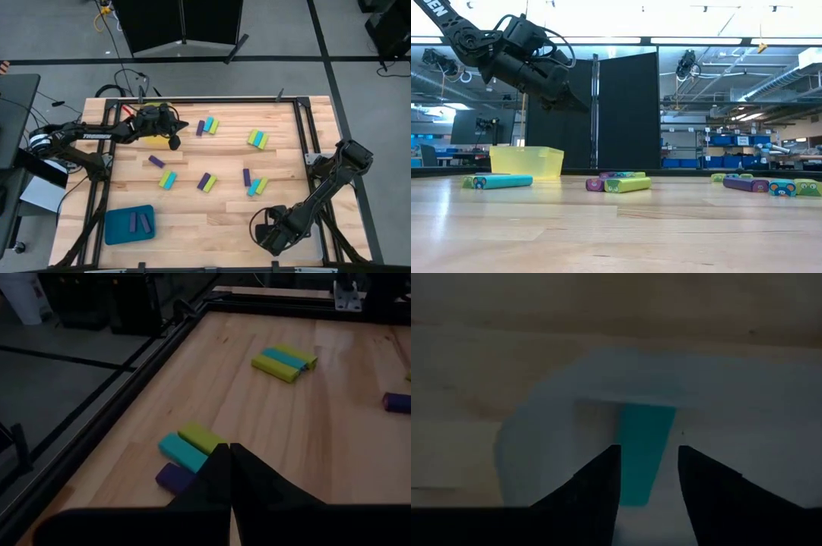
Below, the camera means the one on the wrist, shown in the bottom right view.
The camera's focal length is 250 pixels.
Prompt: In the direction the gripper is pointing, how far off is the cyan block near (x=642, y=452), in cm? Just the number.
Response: 2.5

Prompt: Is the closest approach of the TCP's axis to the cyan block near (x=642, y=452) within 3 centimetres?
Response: yes

